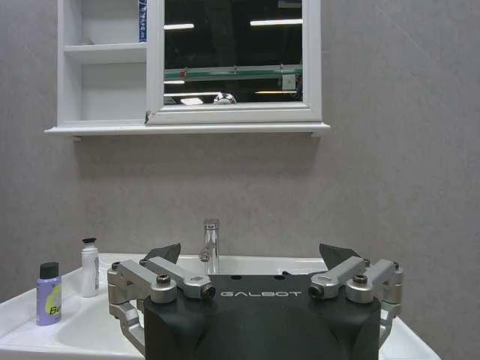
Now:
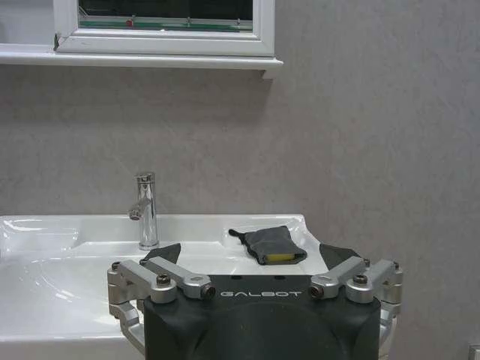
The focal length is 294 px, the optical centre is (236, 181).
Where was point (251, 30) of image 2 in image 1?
[301, 100]
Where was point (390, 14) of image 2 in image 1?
[428, 76]
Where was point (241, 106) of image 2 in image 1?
[292, 161]
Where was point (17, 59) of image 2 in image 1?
[118, 132]
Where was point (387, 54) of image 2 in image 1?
[427, 111]
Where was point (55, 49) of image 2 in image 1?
[145, 123]
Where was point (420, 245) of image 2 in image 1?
[477, 294]
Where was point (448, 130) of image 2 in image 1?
out of view
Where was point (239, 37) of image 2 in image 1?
[291, 106]
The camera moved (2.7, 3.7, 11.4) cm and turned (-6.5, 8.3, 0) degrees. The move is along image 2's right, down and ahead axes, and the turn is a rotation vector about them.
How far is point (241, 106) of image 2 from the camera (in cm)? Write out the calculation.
Match in image 1: (292, 161)
Lens distortion: small
With the camera's turn undone = (292, 161) rotated by (6.5, -8.3, 0) degrees = (249, 128)
Parallax in y = 128 - 106 = 22 px
Pixels from centre = 128 - 181 = -53 px
Depth = (focal length · move down - pixels from centre · move ahead) / parallax = (294 · 3.7 - (-53) · 11.4) / 22 = (1087.8 - (-604.2)) / 22 = 1692 / 22 = 76.9 cm
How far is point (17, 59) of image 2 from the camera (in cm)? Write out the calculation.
Match in image 1: (118, 132)
Lens distortion: small
With the camera's turn undone = (118, 132) rotated by (6.5, -8.3, 0) degrees = (61, 92)
Parallax in x = 61 - 17 = 44 px
Pixels from centre = 61 - 236 = -175 px
Depth = (focal length · move right - pixels from centre · move ahead) / parallax = (294 · 2.7 - (-175) · 11.4) / 44 = (793.8 - (-1995)) / 44 = 2788.8 / 44 = 63.4 cm
